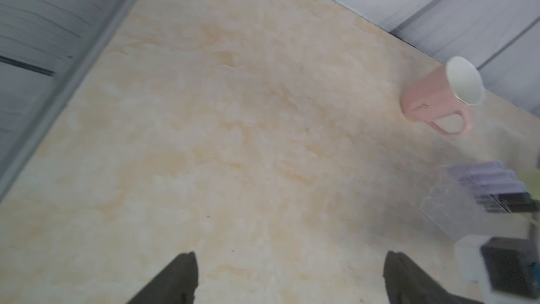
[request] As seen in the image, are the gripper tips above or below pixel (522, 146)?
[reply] below
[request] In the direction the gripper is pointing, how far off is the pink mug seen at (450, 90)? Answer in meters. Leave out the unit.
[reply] 0.284
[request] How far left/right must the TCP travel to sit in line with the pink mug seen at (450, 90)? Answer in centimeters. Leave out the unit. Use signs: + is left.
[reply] -26.2
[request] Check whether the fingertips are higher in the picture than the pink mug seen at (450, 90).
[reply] no
